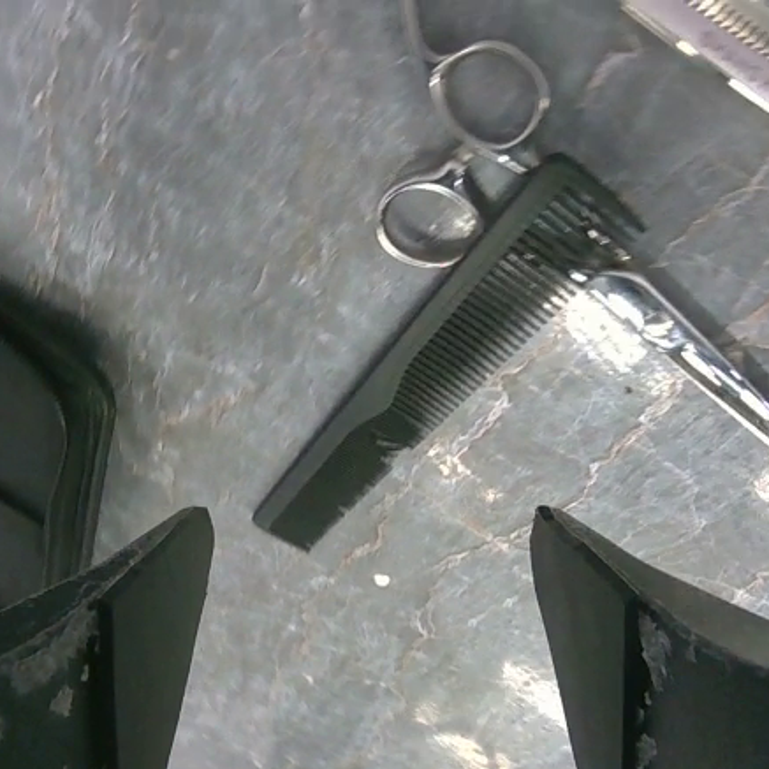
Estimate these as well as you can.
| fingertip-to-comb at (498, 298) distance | 0.07 m. |
